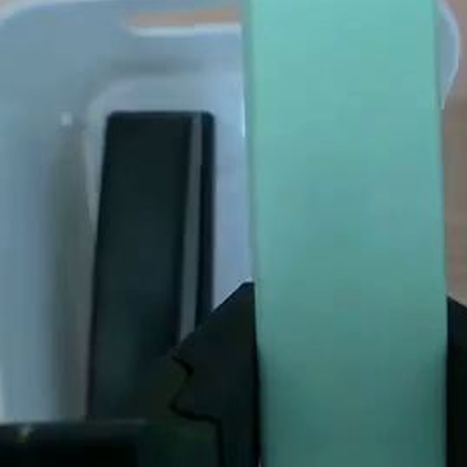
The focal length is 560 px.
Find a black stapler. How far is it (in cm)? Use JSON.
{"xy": [148, 263], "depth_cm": 18.1}
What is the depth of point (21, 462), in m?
0.036
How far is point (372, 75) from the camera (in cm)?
7.9
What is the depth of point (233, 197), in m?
0.220
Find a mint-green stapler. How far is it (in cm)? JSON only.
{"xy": [341, 131], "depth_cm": 7.9}
